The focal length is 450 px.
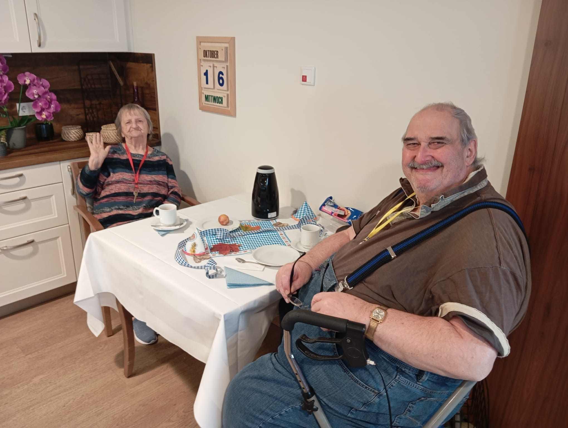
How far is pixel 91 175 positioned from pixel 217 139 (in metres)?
0.71

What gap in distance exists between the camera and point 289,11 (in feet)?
6.59

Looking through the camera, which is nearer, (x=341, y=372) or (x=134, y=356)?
(x=341, y=372)

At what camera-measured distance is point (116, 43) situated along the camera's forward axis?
9.23 ft

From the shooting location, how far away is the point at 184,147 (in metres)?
2.84

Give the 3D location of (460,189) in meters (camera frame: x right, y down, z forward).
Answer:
(0.47, -0.07, 1.21)

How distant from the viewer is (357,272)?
4.36 ft

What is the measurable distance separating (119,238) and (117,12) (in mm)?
1688

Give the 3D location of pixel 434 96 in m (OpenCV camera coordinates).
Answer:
(0.55, -0.43, 1.64)

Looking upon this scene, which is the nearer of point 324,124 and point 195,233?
point 195,233

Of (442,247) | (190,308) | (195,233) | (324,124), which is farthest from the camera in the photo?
(324,124)

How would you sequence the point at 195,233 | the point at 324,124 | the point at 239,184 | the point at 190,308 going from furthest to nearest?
the point at 239,184 > the point at 324,124 > the point at 195,233 > the point at 190,308

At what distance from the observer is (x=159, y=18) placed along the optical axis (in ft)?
8.71

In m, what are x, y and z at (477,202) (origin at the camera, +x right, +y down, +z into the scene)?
(0.51, -0.03, 1.18)

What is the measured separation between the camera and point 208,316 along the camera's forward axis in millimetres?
1377

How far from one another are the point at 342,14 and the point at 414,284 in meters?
1.18

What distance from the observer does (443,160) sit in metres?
1.26

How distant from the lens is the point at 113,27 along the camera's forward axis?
277cm

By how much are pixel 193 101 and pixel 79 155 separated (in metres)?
0.71

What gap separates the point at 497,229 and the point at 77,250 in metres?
2.38

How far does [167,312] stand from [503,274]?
3.44 ft

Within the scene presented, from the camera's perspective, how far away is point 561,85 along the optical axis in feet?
4.24

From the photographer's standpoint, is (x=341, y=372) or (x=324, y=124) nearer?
(x=341, y=372)
